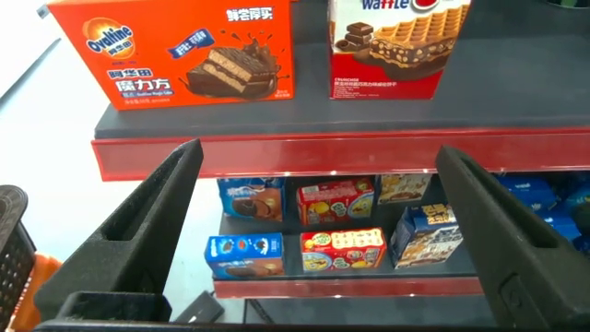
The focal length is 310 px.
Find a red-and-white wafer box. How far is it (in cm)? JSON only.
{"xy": [396, 46], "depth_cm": 23.2}
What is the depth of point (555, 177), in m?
0.523
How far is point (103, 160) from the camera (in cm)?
26.3
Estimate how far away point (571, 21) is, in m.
0.364
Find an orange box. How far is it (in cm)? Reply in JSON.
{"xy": [175, 51], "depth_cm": 23.2}
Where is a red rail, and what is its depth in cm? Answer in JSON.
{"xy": [553, 151], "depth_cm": 25.9}
